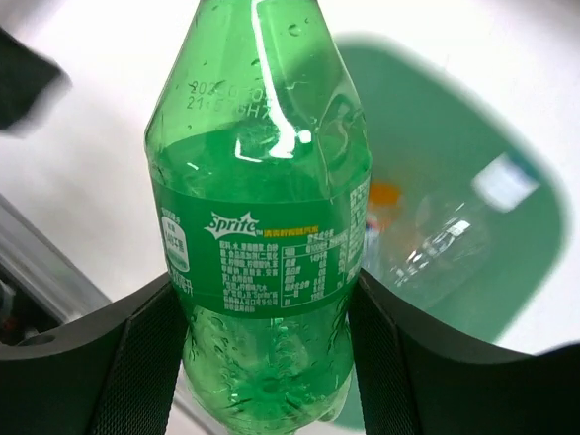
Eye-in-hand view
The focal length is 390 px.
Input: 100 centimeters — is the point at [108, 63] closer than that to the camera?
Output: Yes
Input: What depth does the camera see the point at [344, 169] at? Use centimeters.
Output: 9.7 centimeters
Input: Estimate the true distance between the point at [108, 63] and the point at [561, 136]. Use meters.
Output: 0.592 meters
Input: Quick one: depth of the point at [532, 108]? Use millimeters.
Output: 474 millimeters
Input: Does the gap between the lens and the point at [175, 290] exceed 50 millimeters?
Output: Yes
